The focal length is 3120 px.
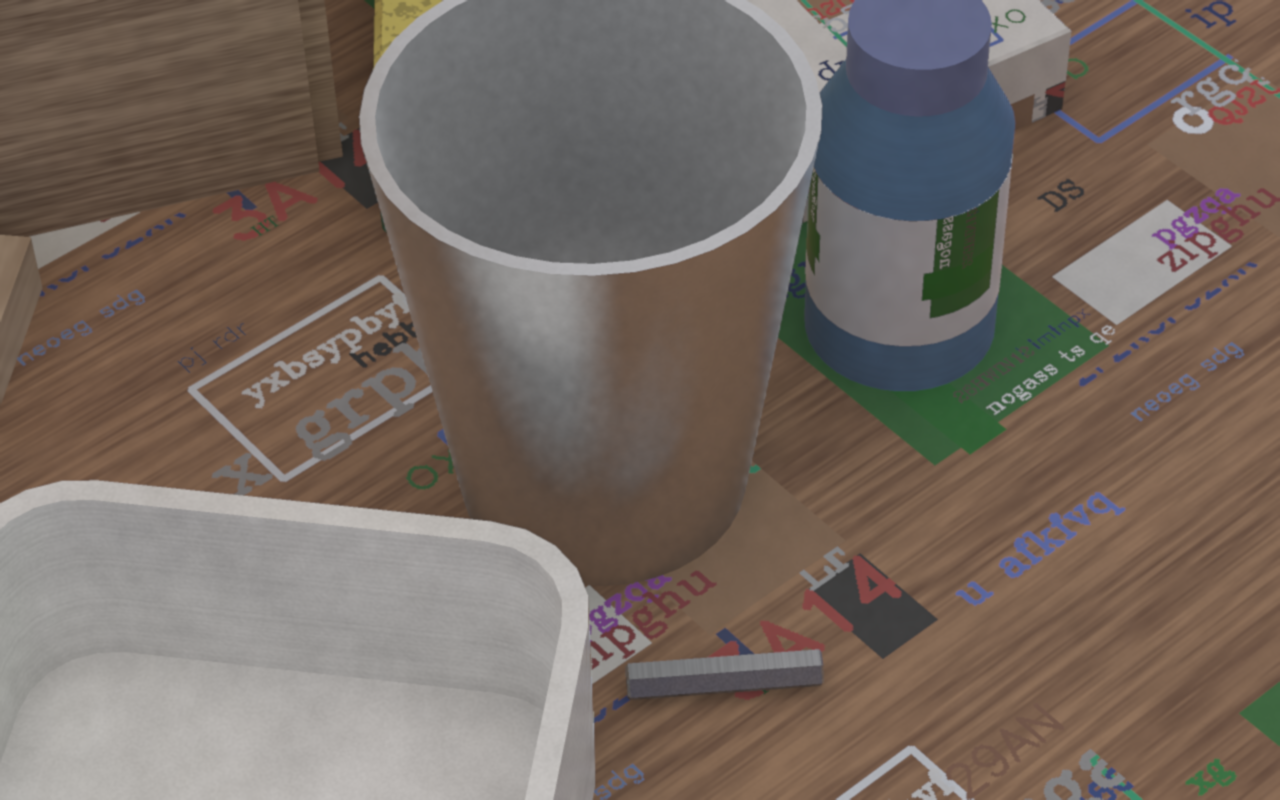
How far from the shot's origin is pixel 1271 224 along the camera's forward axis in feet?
2.420

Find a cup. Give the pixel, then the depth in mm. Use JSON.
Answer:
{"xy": [596, 172], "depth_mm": 669}

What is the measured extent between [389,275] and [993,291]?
0.142 metres

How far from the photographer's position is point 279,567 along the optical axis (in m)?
0.624

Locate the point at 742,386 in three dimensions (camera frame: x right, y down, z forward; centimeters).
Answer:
(2.1, -0.3, 63.0)

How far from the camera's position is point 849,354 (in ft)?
2.297

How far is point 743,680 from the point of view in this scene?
64.3 centimetres

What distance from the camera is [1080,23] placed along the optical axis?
78.7cm

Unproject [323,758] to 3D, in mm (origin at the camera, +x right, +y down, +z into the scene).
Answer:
(-64, 73, 634)

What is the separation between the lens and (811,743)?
25.12 inches

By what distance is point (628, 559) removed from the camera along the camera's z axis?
0.659 meters

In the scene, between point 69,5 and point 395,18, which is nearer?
point 69,5

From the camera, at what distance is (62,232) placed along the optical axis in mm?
742

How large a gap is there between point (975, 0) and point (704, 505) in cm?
12.1

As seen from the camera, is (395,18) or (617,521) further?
(395,18)

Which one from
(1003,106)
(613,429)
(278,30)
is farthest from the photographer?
(278,30)

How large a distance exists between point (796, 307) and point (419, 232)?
15.4 cm

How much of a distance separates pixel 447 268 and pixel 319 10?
15.3cm
